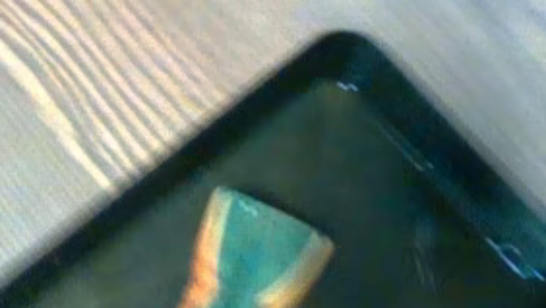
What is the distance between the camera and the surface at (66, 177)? ~314 millimeters
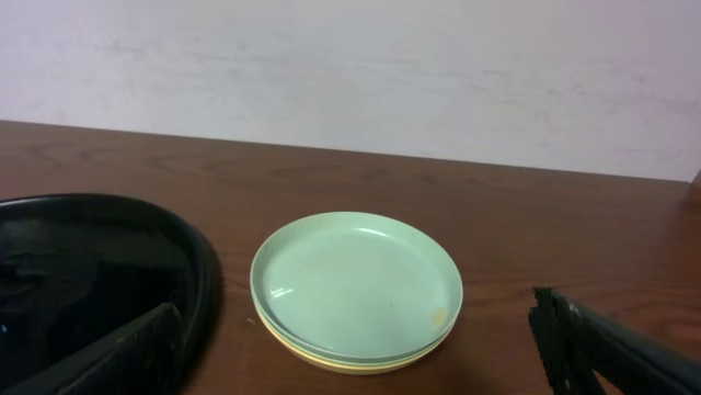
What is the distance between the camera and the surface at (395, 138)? ~611 millimeters
